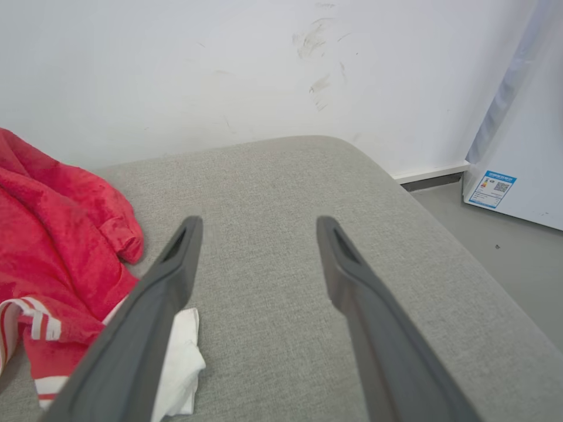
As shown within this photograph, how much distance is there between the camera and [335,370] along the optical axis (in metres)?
0.210

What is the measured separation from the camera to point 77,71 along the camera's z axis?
0.448m

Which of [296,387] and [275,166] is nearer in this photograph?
[296,387]

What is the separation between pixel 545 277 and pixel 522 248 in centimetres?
8.4

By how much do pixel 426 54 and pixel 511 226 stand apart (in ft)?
1.646

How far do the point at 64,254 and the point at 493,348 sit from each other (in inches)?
14.10

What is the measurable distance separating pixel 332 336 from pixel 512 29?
31.89 inches

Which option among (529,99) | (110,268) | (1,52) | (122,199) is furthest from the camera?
(529,99)

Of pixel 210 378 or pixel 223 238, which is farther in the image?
pixel 223 238

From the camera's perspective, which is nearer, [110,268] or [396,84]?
[110,268]

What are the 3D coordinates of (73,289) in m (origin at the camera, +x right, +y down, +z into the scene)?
(-0.168, 0.064, 0.216)

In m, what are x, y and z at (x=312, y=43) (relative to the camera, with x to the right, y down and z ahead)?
(0.058, -0.319, 0.543)

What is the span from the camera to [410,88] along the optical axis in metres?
0.670

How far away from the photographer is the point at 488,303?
26.3cm

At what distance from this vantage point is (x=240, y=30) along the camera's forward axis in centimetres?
49.1

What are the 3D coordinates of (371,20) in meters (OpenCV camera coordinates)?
(0.171, -0.364, 0.549)

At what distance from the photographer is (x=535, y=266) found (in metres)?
0.695

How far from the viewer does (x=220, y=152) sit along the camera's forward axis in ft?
1.444

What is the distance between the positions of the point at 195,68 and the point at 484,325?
0.545 metres

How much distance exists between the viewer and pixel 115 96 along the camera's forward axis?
1.607 ft

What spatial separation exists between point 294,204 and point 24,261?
0.851 feet

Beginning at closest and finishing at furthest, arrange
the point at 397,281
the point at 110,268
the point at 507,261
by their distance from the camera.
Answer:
the point at 110,268
the point at 397,281
the point at 507,261

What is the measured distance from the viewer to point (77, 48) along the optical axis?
0.428m
